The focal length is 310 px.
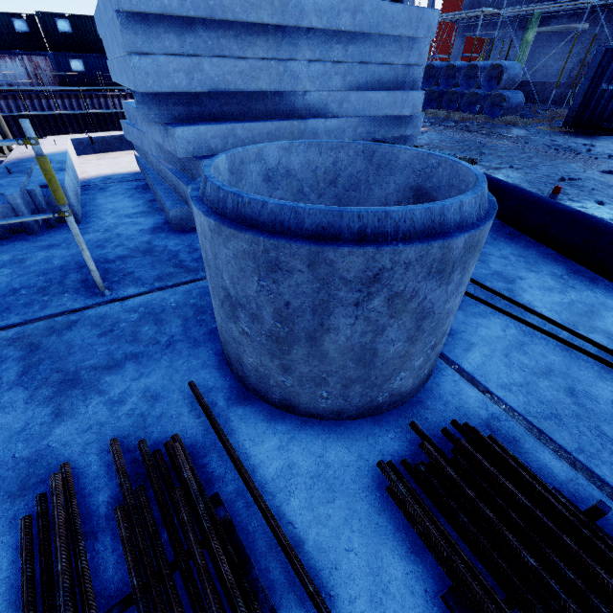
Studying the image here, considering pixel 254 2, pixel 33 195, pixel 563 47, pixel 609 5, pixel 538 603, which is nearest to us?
pixel 538 603

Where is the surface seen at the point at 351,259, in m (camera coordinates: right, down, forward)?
(0.18, -0.18, 1.19)

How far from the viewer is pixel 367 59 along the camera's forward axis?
13.4 feet

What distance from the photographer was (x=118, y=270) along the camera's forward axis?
10.5 ft

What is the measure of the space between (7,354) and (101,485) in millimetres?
1449

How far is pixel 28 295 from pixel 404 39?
17.8 ft

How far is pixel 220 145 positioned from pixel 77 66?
3359cm

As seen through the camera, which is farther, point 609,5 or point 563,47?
point 563,47

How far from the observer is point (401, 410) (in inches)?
76.0

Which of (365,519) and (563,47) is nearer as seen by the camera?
(365,519)

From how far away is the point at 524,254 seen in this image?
3664 mm

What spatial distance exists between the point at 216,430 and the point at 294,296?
0.98m

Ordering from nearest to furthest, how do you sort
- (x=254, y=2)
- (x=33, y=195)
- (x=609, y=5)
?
(x=254, y=2) → (x=33, y=195) → (x=609, y=5)

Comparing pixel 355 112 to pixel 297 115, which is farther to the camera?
pixel 355 112

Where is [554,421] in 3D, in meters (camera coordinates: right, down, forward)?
(1.52, 0.71, 1.89)

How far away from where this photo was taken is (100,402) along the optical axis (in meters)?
1.94

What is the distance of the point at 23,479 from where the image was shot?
1570mm

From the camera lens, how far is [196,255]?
3.50 meters

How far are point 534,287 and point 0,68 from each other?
123ft

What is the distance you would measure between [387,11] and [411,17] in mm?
423

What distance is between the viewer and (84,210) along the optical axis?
14.9 feet

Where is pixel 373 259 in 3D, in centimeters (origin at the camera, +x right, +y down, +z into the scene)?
(26, -19, 120)

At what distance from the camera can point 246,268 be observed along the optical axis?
4.52ft
